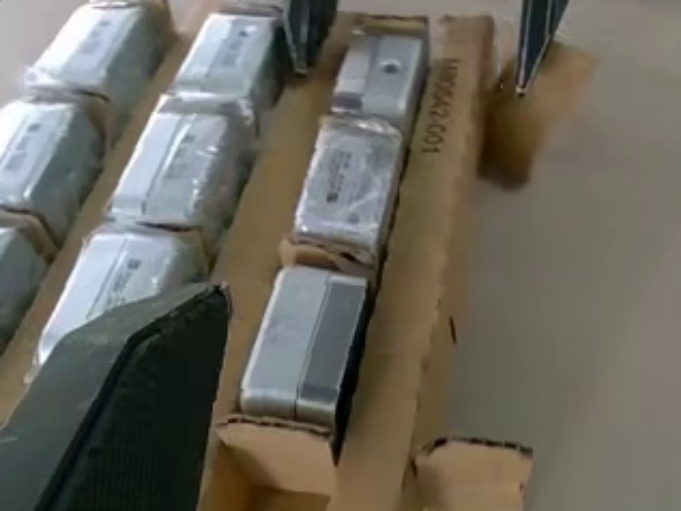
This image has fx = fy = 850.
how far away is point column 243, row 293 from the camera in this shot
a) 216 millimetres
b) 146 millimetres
a) 216 millimetres
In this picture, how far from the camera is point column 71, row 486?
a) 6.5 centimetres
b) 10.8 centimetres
a) 6.5 centimetres
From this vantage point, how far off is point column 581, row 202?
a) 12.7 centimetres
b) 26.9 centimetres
b) 26.9 centimetres
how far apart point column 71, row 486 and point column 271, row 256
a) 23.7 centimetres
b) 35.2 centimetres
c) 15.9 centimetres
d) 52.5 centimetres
c) 15.9 centimetres
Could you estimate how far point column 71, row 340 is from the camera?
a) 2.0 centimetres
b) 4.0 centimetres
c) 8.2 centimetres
c) 8.2 centimetres
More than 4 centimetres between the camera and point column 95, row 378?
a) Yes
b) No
a) Yes
